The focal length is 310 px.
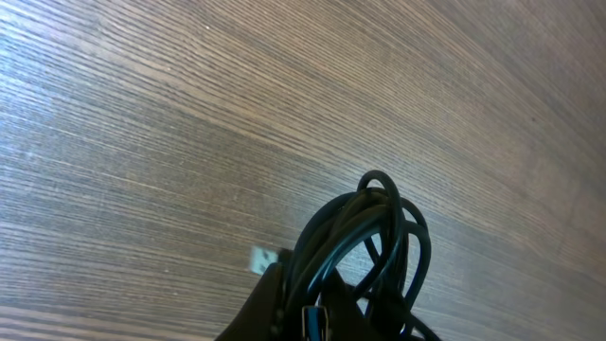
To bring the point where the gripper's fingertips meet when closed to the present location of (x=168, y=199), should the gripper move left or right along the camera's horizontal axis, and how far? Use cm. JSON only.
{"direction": "left", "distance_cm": 7.5}

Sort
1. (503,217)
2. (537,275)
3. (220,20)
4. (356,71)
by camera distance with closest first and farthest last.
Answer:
(220,20), (356,71), (503,217), (537,275)

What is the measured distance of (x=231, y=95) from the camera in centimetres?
18.4

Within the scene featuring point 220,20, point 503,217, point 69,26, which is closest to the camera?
point 69,26

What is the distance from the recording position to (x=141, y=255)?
0.554 ft

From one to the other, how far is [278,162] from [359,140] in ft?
0.21

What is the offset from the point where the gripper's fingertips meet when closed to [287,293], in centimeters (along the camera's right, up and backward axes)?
(-0.3, 0.1, 1.3)

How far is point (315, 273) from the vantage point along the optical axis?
8.1 cm

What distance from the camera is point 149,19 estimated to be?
163 mm

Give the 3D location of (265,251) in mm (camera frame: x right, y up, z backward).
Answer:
(-25, -52, -199)

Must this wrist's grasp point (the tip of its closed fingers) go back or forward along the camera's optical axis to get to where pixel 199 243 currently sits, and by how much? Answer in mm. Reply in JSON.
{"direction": "forward", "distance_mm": 86}

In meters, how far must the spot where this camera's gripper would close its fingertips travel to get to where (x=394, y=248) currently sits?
0.03

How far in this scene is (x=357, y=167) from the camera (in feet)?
0.74

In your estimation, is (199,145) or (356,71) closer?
(199,145)

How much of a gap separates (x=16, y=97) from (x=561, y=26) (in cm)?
45.9

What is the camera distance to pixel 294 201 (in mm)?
205

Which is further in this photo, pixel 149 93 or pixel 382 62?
pixel 382 62

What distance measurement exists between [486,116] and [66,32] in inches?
12.32

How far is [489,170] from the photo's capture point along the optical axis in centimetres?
28.7

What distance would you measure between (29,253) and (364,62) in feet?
0.74

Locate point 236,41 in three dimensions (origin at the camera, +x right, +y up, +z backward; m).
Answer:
(-0.040, 0.078, -0.182)

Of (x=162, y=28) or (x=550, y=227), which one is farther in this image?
(x=550, y=227)

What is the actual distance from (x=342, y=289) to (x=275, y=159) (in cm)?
13.1

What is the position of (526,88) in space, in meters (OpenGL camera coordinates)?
(0.223, 0.083, -0.303)

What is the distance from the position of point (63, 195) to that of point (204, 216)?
0.07 meters

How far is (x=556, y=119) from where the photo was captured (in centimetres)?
32.8

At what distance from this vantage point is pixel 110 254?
0.532 ft
